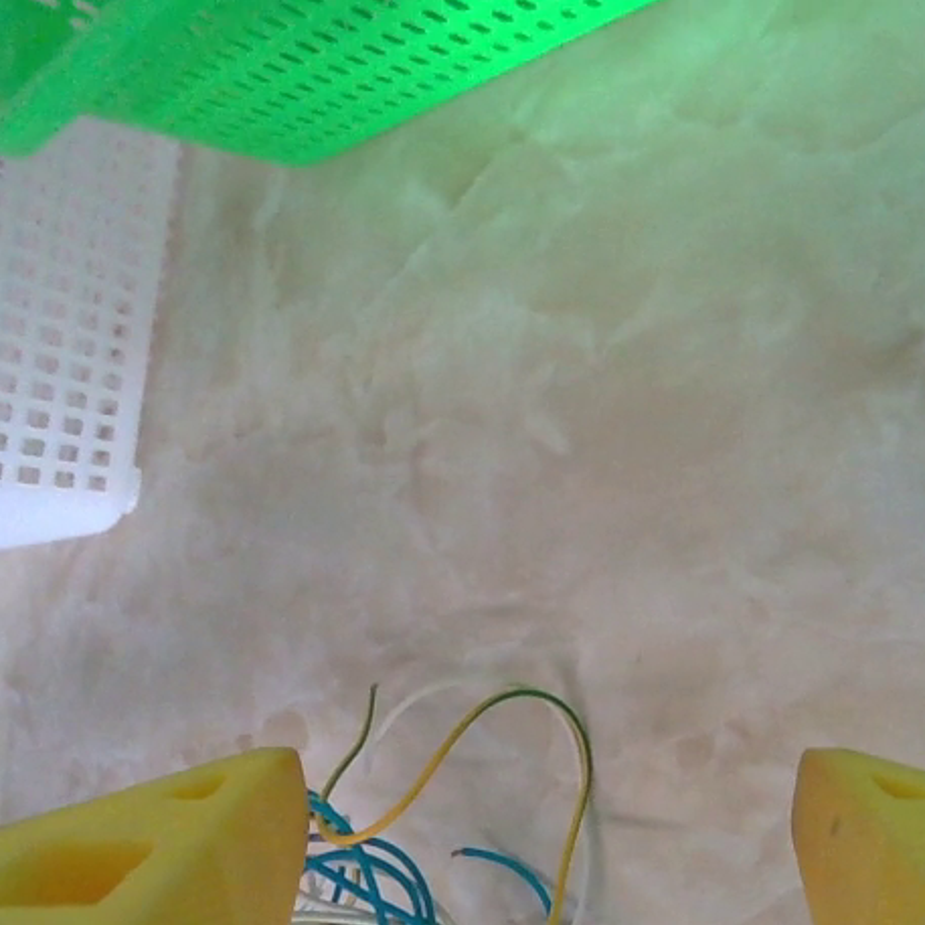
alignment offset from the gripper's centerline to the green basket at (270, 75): left by 73 millimeters; up by 80 millimeters
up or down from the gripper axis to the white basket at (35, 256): up
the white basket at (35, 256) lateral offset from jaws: left by 186 millimeters
